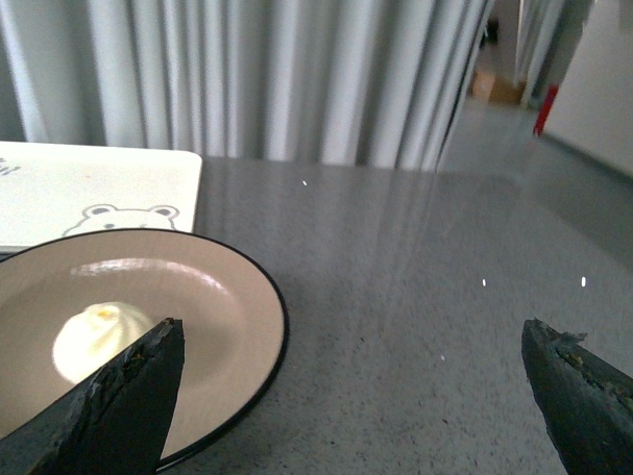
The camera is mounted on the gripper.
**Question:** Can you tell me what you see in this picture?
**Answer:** A pale, bun-like item sits on a round brown plate with a dark rim on a grey speckled surface, with a white board bearing a bear's face outline behind it, a pale curtain in the background and two dark gripper fingers at the edges.

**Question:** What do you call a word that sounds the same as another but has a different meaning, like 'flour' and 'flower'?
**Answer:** A homophone.

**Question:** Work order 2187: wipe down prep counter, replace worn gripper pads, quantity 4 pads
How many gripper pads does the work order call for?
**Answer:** The work order calls for 4 pads.

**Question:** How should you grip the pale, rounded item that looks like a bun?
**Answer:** Gently, with a light squeeze.

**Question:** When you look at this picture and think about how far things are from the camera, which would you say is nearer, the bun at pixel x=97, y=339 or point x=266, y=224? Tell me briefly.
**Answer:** Pretty sure it's the bun at pixel x=97, y=339.

